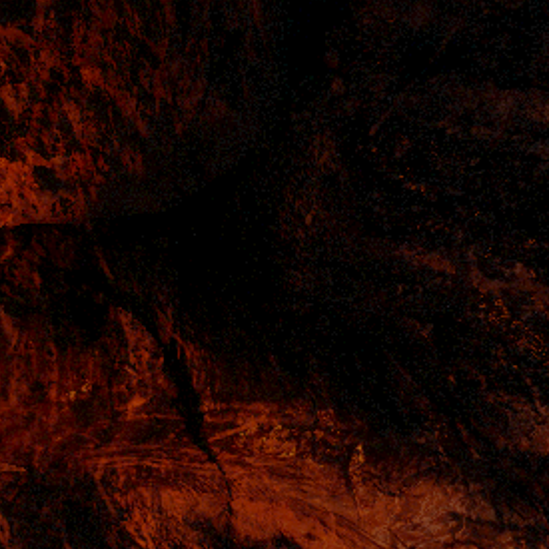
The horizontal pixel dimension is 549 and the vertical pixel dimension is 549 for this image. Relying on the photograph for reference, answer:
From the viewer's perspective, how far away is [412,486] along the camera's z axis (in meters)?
2.30

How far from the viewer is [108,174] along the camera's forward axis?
1.88 m

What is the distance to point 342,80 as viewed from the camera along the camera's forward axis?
8.61 ft

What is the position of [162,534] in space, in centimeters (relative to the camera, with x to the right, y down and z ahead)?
(-47, 108, 250)

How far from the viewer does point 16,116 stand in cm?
161

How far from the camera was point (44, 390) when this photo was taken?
6.18 ft

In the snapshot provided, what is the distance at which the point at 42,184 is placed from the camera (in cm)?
172

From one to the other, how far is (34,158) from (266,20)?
3.24ft

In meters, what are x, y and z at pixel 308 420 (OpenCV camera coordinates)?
(0.11, 0.54, 2.30)

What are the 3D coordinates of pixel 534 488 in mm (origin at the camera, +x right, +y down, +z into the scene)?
(923, 783, 2330)

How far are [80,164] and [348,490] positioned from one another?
150 centimetres

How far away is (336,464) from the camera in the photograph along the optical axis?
2.33 metres

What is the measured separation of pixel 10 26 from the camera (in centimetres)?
154

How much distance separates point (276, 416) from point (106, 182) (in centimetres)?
101

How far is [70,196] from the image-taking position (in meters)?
1.79

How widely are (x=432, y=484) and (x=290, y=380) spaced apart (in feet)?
2.09
